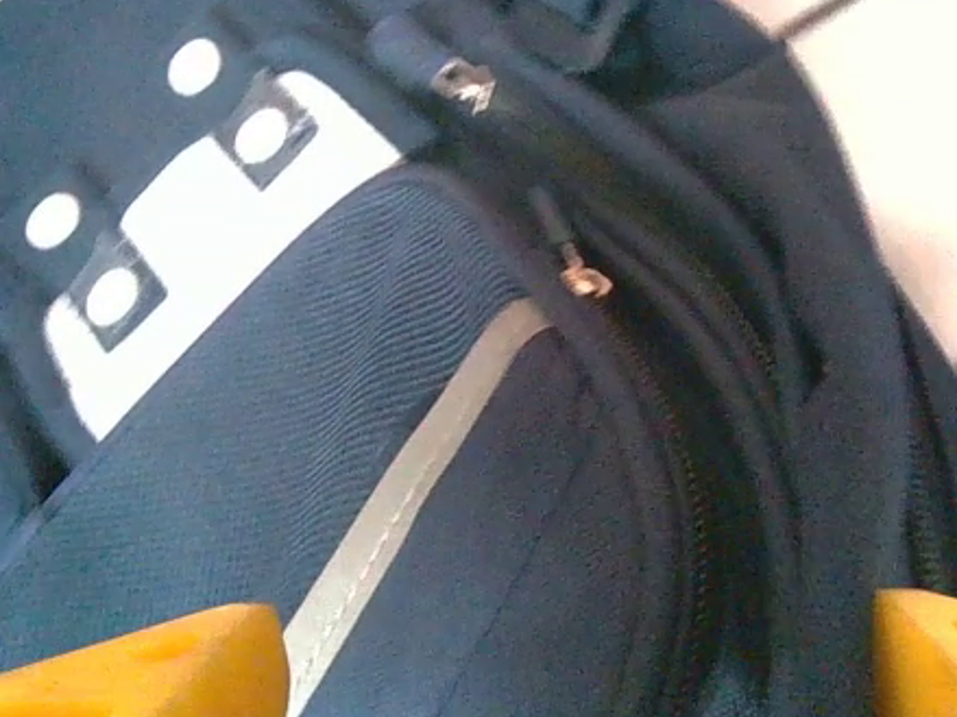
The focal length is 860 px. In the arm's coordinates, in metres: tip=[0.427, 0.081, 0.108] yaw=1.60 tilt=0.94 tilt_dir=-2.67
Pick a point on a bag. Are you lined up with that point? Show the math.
Bag: at (354, 251)
Going straight down, the gripper lands at: (715, 641)
Gap right in the picture ≈ -0.061 m
Gap up in the picture ≈ 0.072 m
Picture right, in the arm's axes = (cos(yaw), sin(yaw)) = (cos(1.60), sin(1.60)) = (-0.029, 1.000)
Picture up, in the arm's axes = (-sin(yaw), cos(yaw)) = (-1.000, -0.029)
Move = gap right × picture right + gap up × picture up = -0.061 × (-0.029, 1.000) + 0.072 × (-1.000, -0.029) = (-0.070, -0.063) m
New position = tip + move = (0.427, 0.081) + (-0.070, -0.063) = (0.357, 0.018) m
Distance to move = √((-0.070)² + (-0.063)²) = 0.094 m
Lined up (within 0.02 m)? 0.094 ≥ 0.02, so no
